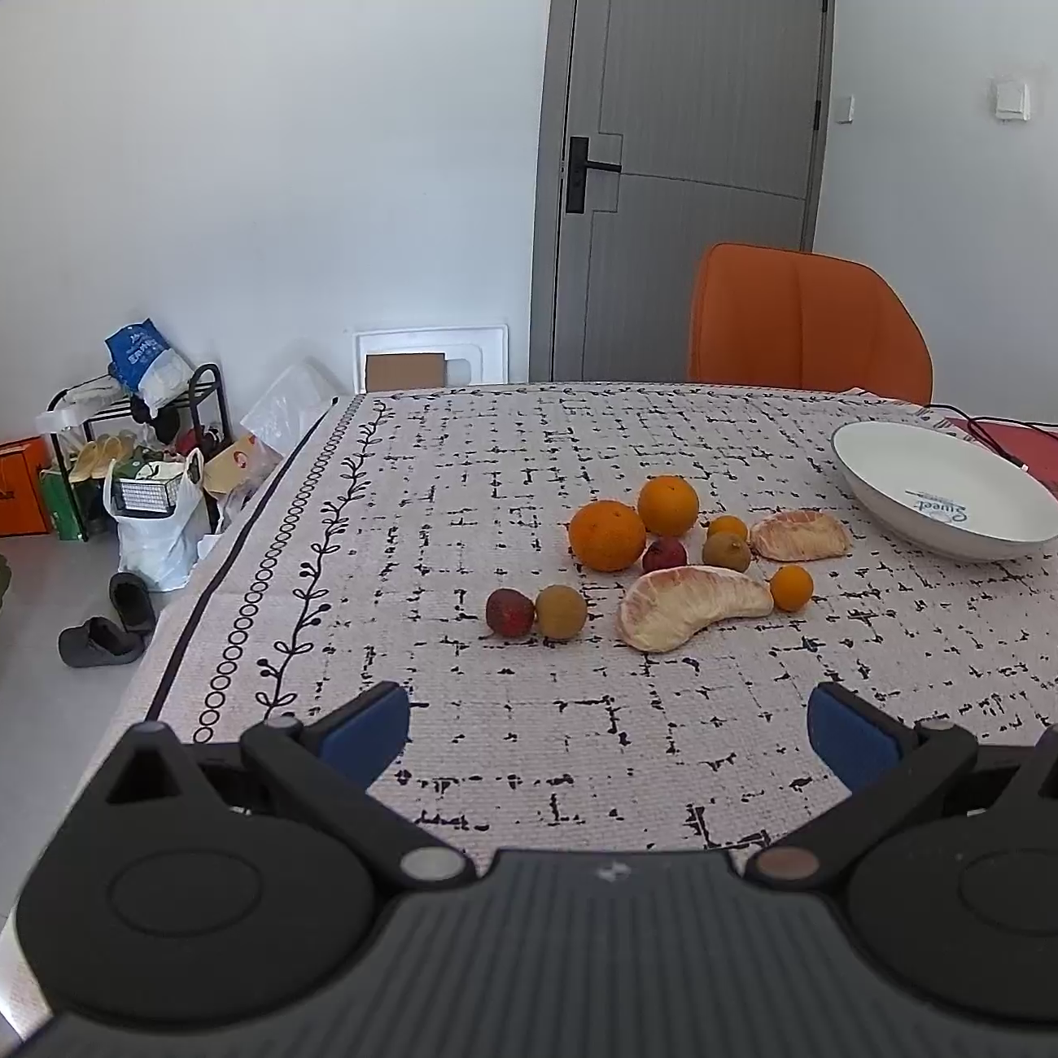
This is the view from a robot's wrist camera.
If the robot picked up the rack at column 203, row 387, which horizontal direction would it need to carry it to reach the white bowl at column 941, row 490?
right
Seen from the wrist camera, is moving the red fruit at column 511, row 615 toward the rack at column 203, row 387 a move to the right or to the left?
left
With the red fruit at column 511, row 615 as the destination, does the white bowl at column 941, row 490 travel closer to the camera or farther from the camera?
closer
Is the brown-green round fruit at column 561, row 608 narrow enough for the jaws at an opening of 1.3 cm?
no
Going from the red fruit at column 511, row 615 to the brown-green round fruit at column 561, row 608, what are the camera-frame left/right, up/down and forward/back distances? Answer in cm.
right 2.3, up 0.3 and forward 0.4
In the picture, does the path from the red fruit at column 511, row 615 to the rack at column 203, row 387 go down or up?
up
